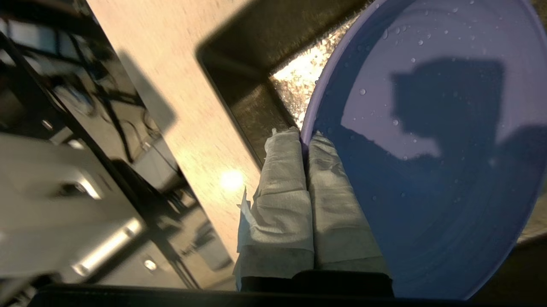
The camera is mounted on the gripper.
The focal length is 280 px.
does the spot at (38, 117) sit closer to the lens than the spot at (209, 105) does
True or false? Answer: false
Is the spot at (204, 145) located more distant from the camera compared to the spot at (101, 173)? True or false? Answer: false
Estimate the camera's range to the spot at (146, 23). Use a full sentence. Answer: The z-distance from the camera to the spot at (146, 23) is 346 mm.
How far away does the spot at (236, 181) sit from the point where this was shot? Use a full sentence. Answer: In this image, the depth of the spot at (236, 181) is roughly 348 mm.
